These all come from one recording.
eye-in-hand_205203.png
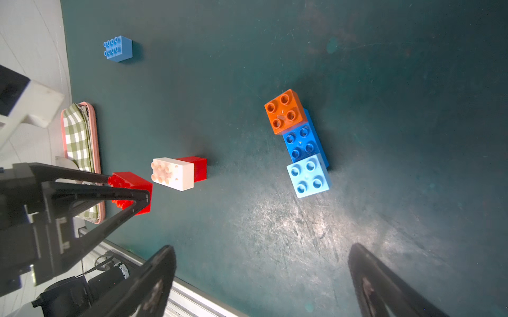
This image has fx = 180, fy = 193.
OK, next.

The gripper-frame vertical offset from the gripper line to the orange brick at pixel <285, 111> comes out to 0.05 m up.
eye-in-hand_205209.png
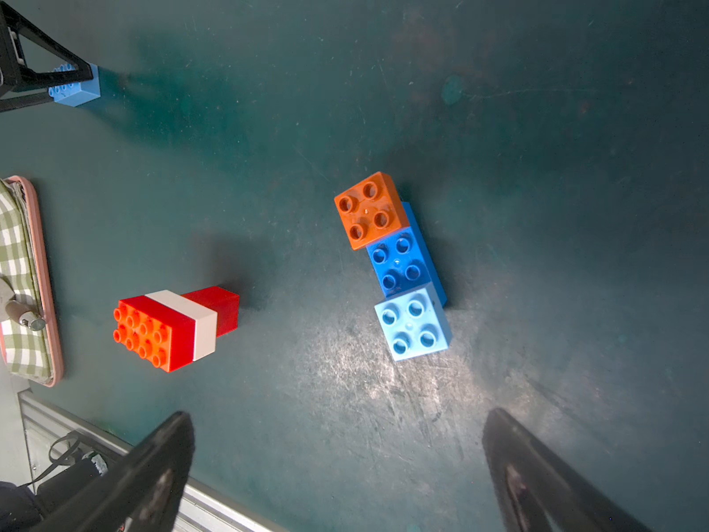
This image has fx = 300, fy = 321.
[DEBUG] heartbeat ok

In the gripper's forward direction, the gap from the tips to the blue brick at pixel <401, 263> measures 0.10 m.
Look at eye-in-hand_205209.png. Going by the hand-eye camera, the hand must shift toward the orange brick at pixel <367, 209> up.
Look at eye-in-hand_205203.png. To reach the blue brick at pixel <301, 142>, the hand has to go right.
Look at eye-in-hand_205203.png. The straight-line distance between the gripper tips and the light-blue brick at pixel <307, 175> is 0.10 m.
